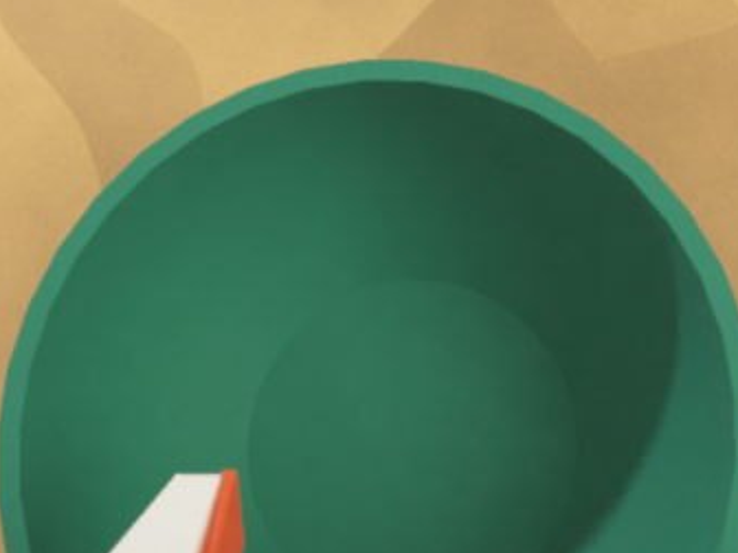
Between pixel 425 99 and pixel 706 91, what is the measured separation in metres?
0.054

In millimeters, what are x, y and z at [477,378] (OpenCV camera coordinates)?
(16, 15, 175)

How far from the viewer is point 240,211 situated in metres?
0.171

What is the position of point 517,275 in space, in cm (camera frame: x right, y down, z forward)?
(2.2, 0.0, 17.3)

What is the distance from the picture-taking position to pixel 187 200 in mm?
165

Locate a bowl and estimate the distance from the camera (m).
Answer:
(400,404), 0.176 m

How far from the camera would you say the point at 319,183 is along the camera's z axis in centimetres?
17.1

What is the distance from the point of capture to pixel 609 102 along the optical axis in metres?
0.185

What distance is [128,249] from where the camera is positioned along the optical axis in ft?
0.532

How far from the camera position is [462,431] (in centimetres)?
17.4

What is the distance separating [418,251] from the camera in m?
0.178

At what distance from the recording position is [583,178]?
15.4cm
